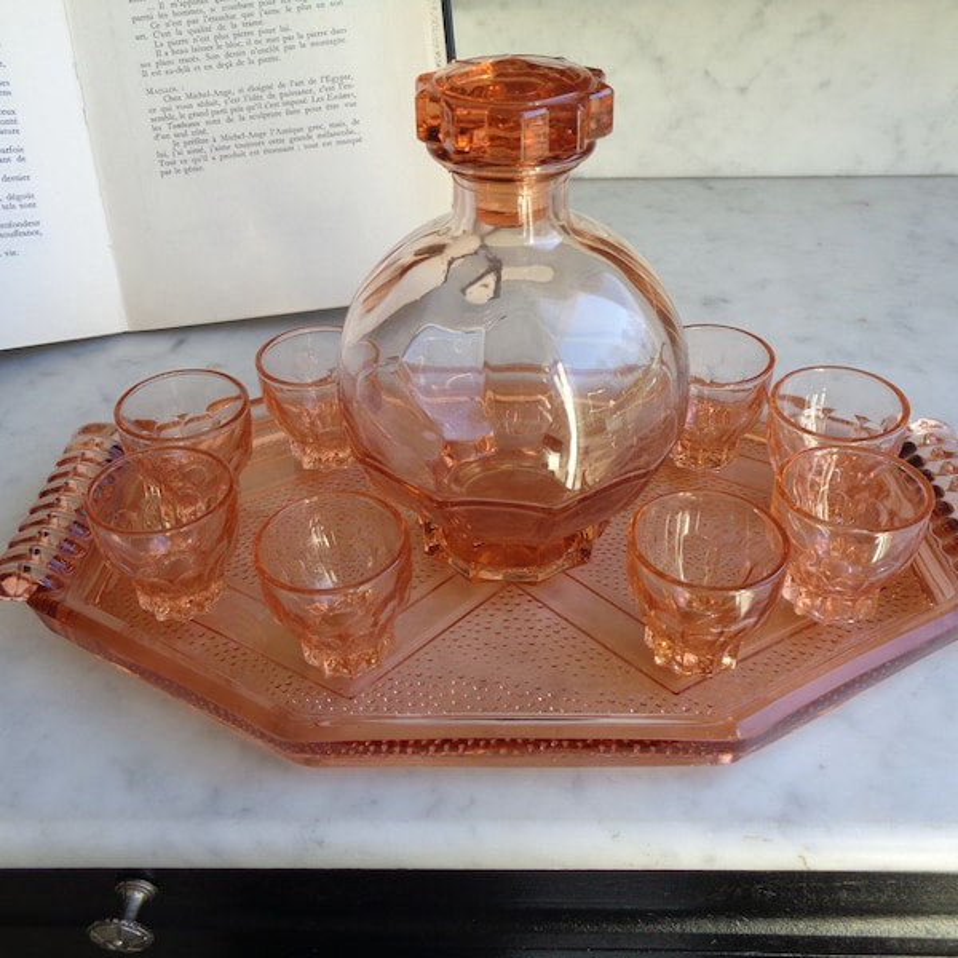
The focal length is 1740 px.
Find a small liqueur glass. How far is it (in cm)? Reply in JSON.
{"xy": [703, 575], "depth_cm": 62.1}
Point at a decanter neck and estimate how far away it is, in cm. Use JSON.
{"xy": [510, 200], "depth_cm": 59.9}
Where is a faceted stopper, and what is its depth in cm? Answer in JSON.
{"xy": [513, 110], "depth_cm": 55.4}
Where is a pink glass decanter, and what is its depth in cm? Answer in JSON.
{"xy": [513, 334], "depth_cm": 63.0}
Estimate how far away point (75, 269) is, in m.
0.790
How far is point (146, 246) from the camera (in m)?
0.793
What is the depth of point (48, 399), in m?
0.773
